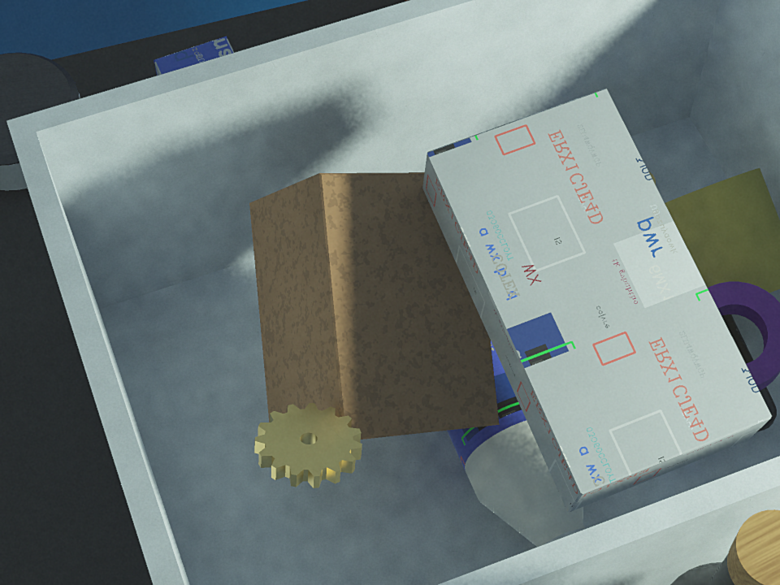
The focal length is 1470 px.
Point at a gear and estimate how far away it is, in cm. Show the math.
Position in the image: (308, 445)
Opposite edges: (255, 445), (361, 445)
Apparent size = 361 − 255 = 106 px
True size ≈ 4.7 cm
Distance = focal length × true size ÷ apparent size = 1470 × 4.7 ÷ 106 = 65.2 cm
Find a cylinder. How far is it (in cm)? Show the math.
Position in the image: (731, 231)
Opposite edges: (711, 184), (749, 283)
Apparent size = √((749 − 711)² + (283 − 184)²) = 106 px
True size ≈ 5.5 cm
Distance = focal length × true size ÷ apparent size = 1470 × 5.5 ÷ 106 = 76.3 cm
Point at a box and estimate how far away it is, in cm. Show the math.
Position in the image: (368, 307)
Opposite edges: (359, 173), (385, 437)
Apparent size = √((385 − 359)² + (437 − 173)²) = 265 px
True size ≈ 12.4 cm
Distance = focal length × true size ÷ apparent size = 1470 × 12.4 ÷ 265 = 68.8 cm
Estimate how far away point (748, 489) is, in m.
0.601
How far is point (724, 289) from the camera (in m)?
0.751
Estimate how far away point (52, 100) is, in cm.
87.9
